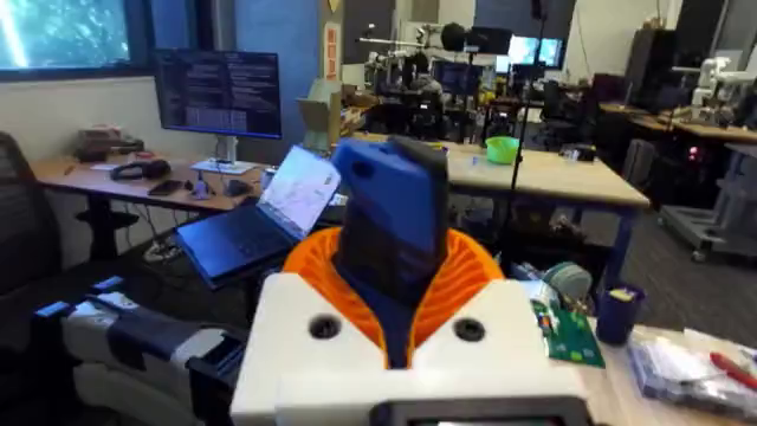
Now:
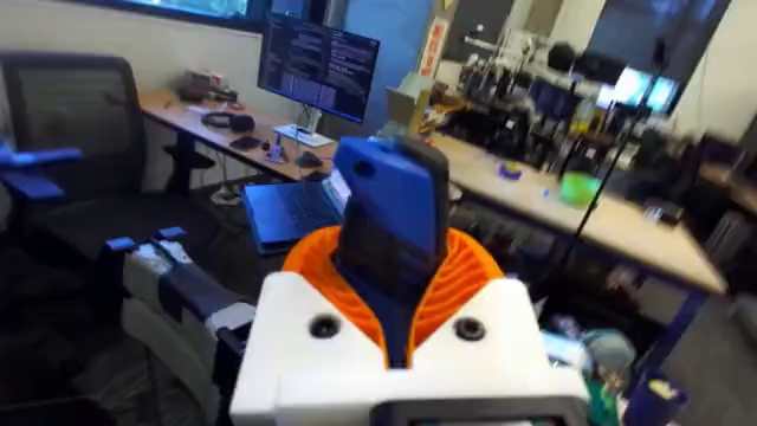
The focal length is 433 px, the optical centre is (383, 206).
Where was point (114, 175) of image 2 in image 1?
[27, 260]
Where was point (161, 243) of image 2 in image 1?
[99, 296]
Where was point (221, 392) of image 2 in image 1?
[208, 424]
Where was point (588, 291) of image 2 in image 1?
[536, 240]
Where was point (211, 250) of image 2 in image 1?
[159, 309]
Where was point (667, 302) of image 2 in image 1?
[606, 227]
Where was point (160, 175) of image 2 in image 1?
[79, 247]
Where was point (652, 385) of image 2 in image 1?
[612, 293]
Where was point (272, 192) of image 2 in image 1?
[209, 226]
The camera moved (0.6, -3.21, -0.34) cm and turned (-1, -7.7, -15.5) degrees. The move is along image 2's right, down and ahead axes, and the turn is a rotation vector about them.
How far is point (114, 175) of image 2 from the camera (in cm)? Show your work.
In image 1: (27, 260)
Lens distortion: small
Corrected for the turn = (27, 260) rotated by (1, 7.7, 15.5) degrees = (115, 167)
Shift in y = 167 − 175 = -8 px, too small to triangulate
Depth ≈ 172.1 cm
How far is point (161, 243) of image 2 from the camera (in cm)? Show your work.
In image 1: (99, 296)
Lens distortion: small
Corrected for the turn = (99, 296) rotated by (1, 7.7, 15.5) degrees = (165, 216)
Shift in y = 216 − 243 = -27 px
Pixels from centre = 216 − 206 = 10 px
Depth = (focal length × move down − pixels from centre × move ahead) ÷ shift = (433 × (-3.21) − 10 × (-0.34)) ÷ (-27) = (-1389.93 − (-3.4)) ÷ (-27) = -1386.53 ÷ (-27) = 51.4 cm
